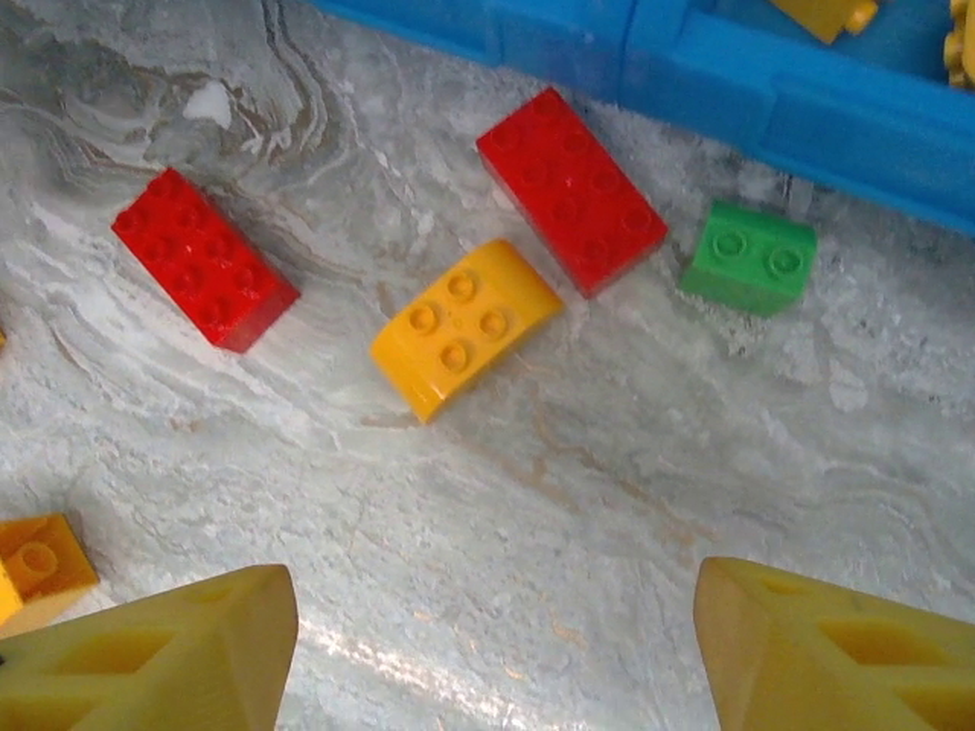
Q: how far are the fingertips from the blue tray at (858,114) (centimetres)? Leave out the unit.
14.4
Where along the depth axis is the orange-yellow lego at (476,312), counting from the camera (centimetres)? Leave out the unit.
18.9
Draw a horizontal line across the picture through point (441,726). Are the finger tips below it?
No
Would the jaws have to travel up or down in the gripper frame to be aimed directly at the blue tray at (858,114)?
up
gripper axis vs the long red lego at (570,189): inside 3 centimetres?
No
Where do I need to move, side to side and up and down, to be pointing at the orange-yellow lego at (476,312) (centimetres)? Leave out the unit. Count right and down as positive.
-0.5, -0.7
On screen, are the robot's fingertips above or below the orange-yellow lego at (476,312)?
Below
